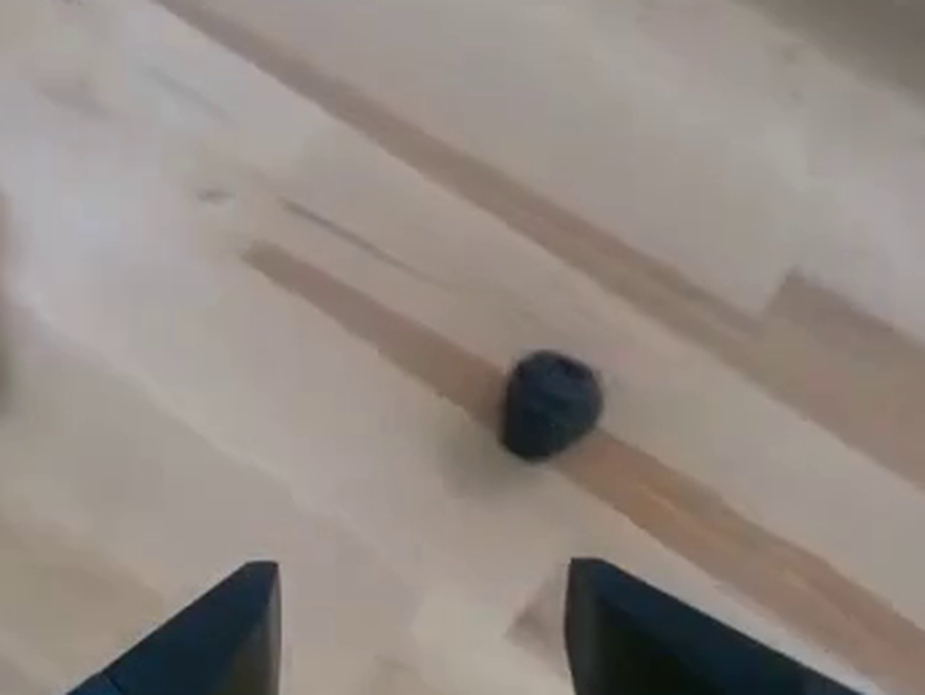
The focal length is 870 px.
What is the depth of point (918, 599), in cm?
20.9
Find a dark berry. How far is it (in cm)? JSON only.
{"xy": [548, 406], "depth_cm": 20.3}
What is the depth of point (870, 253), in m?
0.206
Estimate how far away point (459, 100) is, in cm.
22.0
